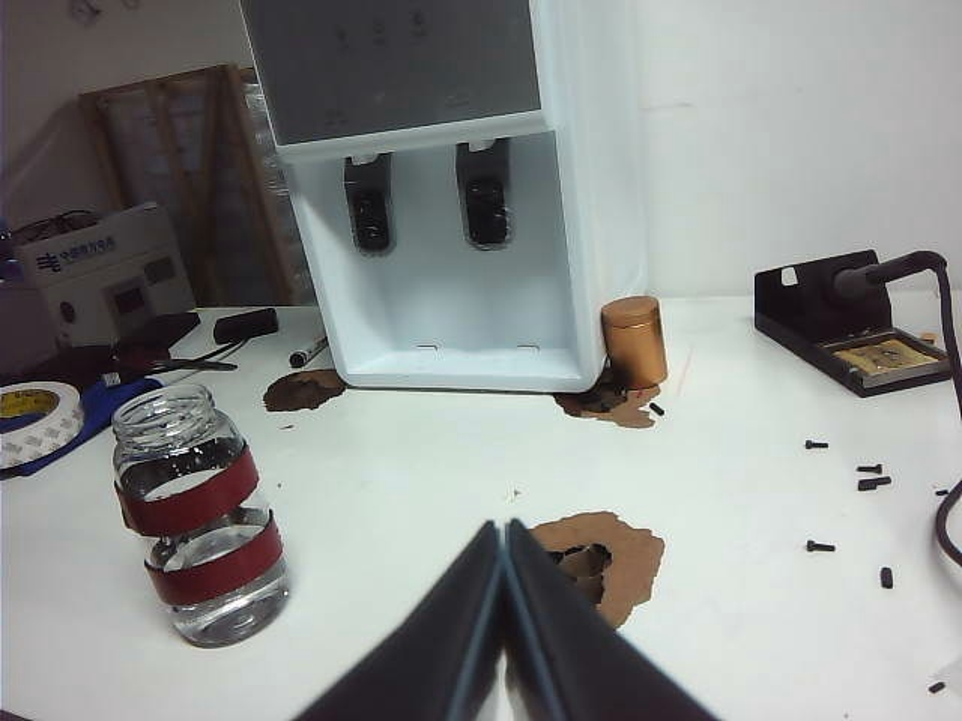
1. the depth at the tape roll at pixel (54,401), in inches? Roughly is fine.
The camera is 25 inches from the tape roll at pixel (54,401).
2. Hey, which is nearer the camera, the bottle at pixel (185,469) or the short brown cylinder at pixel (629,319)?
The bottle is nearer.
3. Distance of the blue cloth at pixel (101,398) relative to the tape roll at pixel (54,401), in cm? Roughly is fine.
About 4 centimetres apart.
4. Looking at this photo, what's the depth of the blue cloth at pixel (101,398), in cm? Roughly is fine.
The blue cloth at pixel (101,398) sits about 66 centimetres away.
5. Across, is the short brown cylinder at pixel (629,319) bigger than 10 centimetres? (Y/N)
N
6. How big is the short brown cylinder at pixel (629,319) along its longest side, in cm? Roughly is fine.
Around 7 centimetres long.
